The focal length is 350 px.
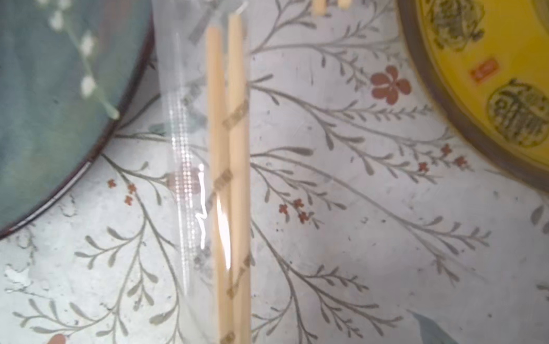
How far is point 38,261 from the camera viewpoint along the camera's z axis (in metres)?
0.14

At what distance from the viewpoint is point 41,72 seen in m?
0.14

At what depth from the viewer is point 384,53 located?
0.15m

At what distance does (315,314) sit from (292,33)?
10.7 cm

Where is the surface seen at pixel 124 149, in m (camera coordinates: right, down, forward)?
(-0.067, -0.009, 0.148)

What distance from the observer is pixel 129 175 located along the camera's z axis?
0.15 m

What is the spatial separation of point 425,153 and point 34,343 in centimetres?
18.5

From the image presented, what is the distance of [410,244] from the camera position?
0.468 feet

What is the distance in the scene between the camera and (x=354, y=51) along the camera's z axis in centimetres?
15.1

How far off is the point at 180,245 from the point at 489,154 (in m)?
0.12

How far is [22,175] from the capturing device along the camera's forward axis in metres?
0.13

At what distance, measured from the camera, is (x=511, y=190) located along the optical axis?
14.4cm

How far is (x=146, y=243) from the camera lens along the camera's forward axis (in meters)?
0.14

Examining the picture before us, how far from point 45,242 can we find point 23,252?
1.2cm

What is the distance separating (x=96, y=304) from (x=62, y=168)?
0.06 metres

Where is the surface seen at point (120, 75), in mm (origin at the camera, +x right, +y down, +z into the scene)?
(-57, -33, 127)

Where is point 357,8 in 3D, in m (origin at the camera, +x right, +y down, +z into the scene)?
(0.032, -0.060, 0.153)

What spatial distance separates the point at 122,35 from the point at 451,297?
6.15 inches
